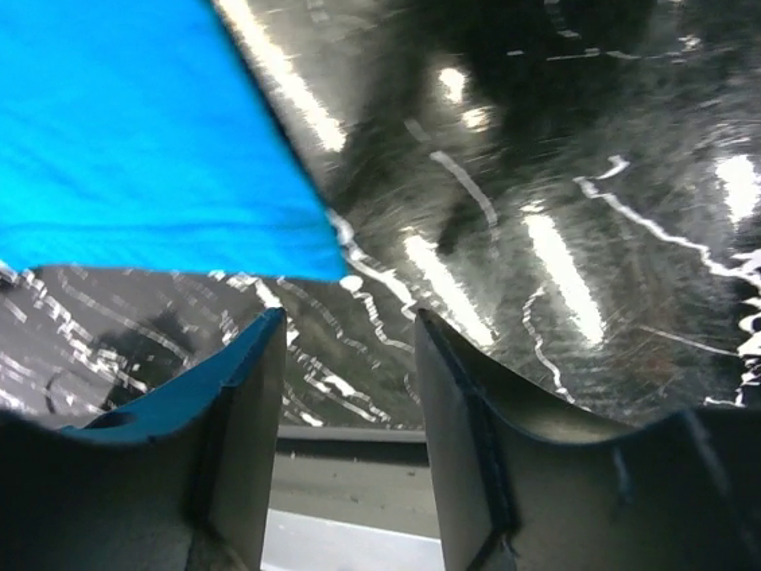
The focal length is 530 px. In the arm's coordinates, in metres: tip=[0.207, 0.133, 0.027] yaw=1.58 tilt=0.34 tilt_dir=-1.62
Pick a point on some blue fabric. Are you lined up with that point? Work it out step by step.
Blue fabric: at (97, 132)
Spot straight below the gripper: (371, 269)
Error right in the image ≈ -0.080 m
Error up in the image ≈ 0.037 m
Image right, in the arm's axes = (cos(yaw), sin(yaw)) = (cos(1.58), sin(1.58)) = (-0.009, 1.000)
Image up, in the arm's axes = (-sin(yaw), cos(yaw)) = (-1.000, -0.009)
Move = error right × image right + error up × image up = -0.080 × (-0.009, 1.000) + 0.037 × (-1.000, -0.009) = (-0.036, -0.080) m
Goal = tip + move = (0.207, 0.133) + (-0.036, -0.080) = (0.171, 0.053) m
Distance to move = √((-0.036)² + (-0.080)²) = 0.088 m
Lined up (within 0.02 m)? 0.088 ≥ 0.02, so no
